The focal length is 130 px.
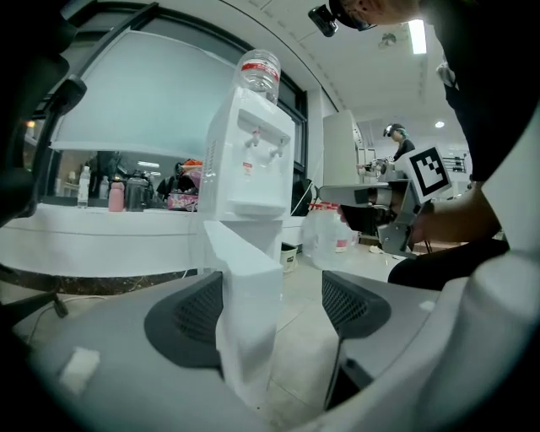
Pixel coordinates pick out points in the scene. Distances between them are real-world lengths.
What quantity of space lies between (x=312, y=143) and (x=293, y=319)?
1.928 m

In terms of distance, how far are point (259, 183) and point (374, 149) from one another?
6.135 feet

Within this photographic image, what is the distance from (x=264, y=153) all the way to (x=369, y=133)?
6.026 m

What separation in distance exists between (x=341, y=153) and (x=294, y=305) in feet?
5.404

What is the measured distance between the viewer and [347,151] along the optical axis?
52.23 inches

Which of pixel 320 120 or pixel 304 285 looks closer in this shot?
pixel 304 285

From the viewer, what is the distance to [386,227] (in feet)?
0.534

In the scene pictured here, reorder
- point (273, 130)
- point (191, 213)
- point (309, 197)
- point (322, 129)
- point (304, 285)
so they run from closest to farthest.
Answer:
point (273, 130) → point (191, 213) → point (304, 285) → point (309, 197) → point (322, 129)

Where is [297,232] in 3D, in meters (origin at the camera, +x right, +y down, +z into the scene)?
(0.257, 0.178, 1.220)

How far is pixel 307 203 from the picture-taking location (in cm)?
126.8

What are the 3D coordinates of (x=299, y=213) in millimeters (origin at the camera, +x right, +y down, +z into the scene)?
(295, -13, 1318)

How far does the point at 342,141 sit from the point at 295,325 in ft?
6.010

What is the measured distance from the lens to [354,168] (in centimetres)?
128.1

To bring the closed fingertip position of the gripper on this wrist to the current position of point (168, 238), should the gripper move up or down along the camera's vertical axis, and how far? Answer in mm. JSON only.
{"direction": "down", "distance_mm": 61}

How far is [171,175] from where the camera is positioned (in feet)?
2.461

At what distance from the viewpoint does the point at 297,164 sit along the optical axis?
1603mm

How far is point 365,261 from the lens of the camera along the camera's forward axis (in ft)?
3.493

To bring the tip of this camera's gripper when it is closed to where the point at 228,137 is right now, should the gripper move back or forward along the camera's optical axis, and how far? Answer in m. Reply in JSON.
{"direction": "forward", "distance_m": 0.207}

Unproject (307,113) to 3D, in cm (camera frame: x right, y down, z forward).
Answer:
(57.1, -157.9, 165.1)

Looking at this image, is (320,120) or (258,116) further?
(320,120)

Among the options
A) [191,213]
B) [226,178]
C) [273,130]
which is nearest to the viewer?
[226,178]

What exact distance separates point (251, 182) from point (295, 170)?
1379mm

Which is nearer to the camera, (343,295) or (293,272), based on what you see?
(343,295)

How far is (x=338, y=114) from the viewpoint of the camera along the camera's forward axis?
1.342 meters

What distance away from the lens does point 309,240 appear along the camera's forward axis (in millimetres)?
1153

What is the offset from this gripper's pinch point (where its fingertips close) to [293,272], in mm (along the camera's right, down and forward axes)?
(149, 363, 740)

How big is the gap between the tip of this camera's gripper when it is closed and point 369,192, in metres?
0.163
